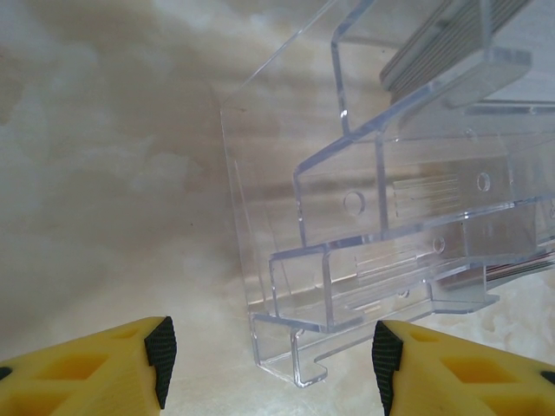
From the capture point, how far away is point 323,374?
146mm

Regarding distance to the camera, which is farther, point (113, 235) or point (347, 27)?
point (347, 27)

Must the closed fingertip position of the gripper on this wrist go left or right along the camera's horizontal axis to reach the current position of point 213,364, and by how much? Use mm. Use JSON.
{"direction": "left", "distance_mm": 22}

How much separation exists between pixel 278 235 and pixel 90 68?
88mm

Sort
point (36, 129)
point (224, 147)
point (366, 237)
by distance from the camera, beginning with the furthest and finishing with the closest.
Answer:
1. point (366, 237)
2. point (224, 147)
3. point (36, 129)

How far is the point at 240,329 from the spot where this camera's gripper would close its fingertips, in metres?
0.04

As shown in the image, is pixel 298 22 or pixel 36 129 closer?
pixel 36 129

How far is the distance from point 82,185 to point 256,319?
7.8cm

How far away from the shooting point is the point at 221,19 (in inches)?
5.14

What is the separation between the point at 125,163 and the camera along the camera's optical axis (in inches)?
4.48

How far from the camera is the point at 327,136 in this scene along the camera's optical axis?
0.15 m

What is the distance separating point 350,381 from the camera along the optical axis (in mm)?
153

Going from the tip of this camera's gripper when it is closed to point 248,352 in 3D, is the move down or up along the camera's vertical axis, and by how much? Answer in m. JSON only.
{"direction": "down", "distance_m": 0.020}

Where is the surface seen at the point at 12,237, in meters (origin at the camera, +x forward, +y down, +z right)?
(0.099, 0.008, -0.076)

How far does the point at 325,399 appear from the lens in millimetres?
147

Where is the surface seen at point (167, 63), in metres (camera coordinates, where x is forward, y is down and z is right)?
(0.121, -0.052, -0.037)

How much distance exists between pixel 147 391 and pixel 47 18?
112 mm

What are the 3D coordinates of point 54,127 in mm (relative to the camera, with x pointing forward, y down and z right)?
(105, -26, -67)

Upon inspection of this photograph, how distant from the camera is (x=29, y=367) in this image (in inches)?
2.50

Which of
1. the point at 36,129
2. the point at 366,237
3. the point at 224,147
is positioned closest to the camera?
the point at 36,129

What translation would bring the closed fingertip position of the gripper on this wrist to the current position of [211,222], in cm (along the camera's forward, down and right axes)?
(3.3, -3.0, -2.3)

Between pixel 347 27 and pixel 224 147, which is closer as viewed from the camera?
pixel 224 147

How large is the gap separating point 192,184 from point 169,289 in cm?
3.8

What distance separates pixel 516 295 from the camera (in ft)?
0.70

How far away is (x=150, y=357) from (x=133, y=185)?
60 mm

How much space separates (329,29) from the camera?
15.4 centimetres
